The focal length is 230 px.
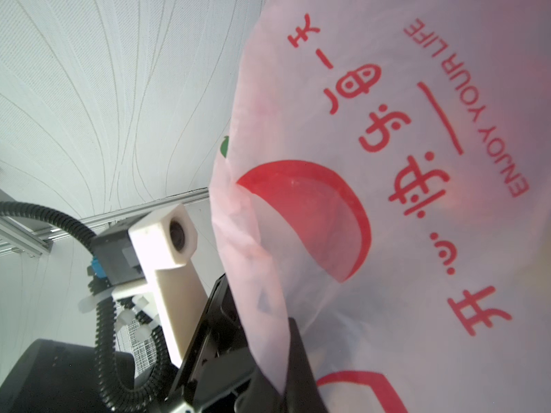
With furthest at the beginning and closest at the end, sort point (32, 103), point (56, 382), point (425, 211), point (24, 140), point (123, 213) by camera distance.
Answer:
point (123, 213)
point (24, 140)
point (32, 103)
point (56, 382)
point (425, 211)

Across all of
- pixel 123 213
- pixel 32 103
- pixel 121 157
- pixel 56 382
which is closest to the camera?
pixel 56 382

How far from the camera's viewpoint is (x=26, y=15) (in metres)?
0.31

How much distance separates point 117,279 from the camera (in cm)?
13.2

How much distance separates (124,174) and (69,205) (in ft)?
0.60

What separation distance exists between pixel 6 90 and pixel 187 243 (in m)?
0.48

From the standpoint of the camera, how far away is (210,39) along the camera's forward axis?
0.45 metres

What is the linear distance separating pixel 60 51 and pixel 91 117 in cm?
13.1

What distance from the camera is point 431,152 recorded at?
105 millimetres

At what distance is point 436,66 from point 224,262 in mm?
128

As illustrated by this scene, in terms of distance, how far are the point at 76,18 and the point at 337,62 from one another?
0.43m

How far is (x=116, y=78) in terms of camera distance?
42.9cm

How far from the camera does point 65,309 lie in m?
0.67

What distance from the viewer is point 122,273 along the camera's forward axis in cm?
13.1

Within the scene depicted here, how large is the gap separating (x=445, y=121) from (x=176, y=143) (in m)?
0.66

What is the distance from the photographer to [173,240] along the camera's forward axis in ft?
0.43

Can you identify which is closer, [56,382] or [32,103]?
[56,382]

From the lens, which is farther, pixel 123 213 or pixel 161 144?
pixel 123 213

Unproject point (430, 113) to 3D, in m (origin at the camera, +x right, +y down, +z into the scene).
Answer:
(0.072, -0.041, 0.106)

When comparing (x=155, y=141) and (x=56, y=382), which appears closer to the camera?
(x=56, y=382)

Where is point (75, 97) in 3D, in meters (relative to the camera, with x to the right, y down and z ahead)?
(-0.365, -0.187, 0.425)

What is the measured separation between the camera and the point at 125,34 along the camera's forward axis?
37.8 cm

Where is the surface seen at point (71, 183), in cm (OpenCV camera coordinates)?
(-52.1, -5.5, 60.0)
